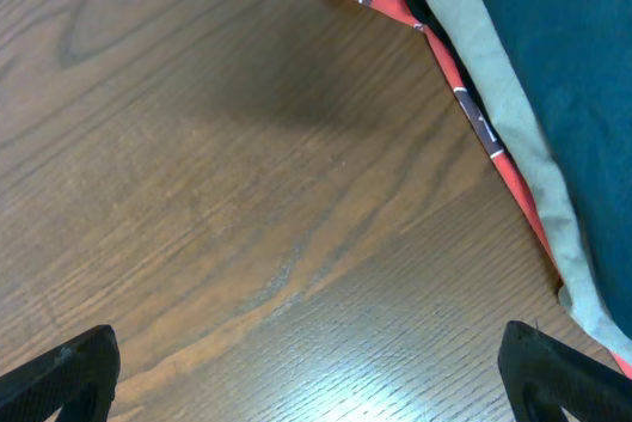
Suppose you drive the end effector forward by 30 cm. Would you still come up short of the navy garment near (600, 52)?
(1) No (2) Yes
1
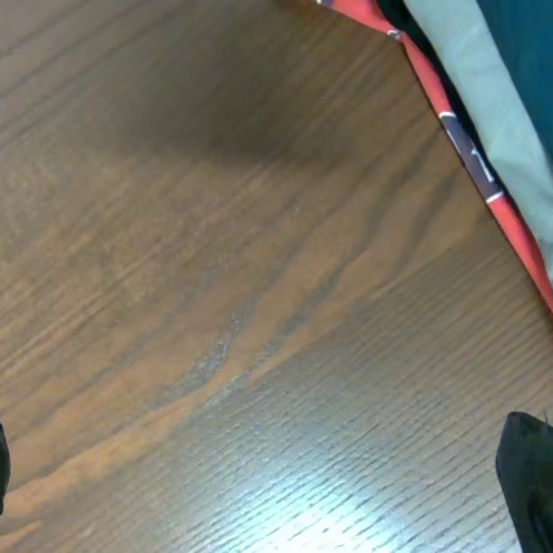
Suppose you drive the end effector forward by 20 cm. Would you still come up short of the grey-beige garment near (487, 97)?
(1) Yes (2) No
2
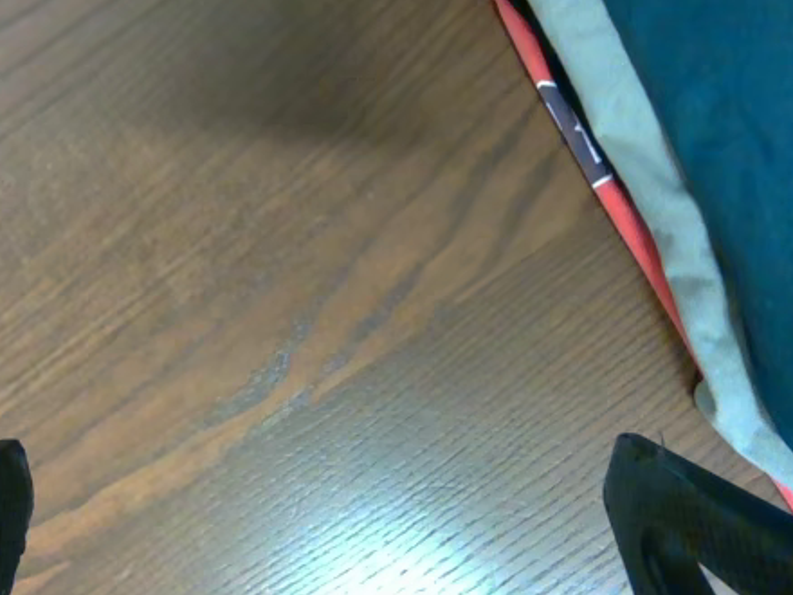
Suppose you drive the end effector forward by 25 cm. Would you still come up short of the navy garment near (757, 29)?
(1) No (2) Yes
1
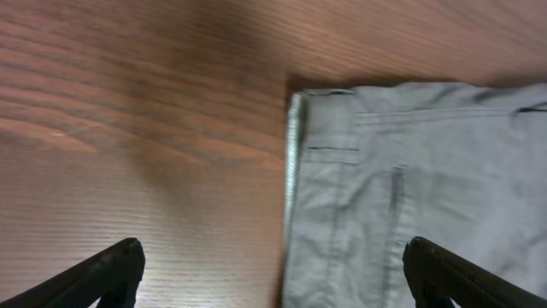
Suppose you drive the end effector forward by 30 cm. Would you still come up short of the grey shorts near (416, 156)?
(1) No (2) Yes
1
